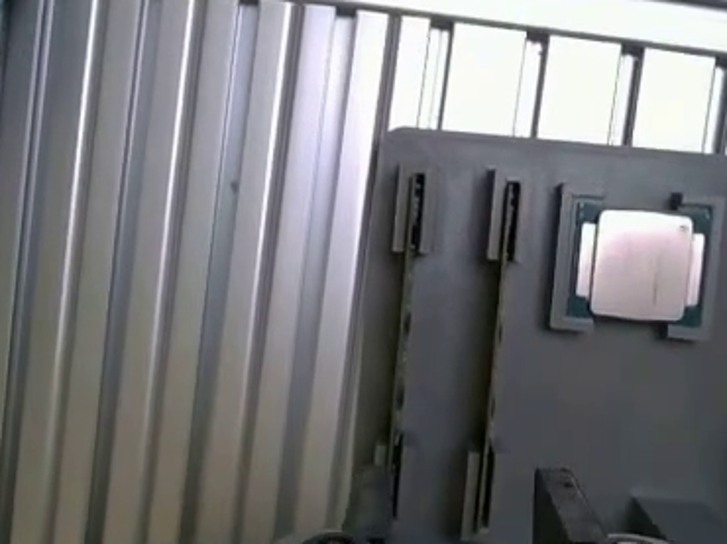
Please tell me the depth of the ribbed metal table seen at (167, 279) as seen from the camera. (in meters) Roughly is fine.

From where the picture was taken, the ribbed metal table seen at (167, 279) is about 0.33 m away.

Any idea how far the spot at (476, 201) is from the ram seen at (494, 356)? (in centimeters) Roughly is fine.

The distance from the spot at (476, 201) to the ram seen at (494, 356) is 6 cm.

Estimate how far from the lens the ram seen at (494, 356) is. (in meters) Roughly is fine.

Looking through the camera, the ram seen at (494, 356) is about 0.31 m away.

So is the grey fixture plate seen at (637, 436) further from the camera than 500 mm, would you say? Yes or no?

no

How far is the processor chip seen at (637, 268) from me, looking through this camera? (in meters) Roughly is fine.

Looking through the camera, the processor chip seen at (637, 268) is about 0.30 m away.

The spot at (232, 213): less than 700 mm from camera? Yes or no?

yes

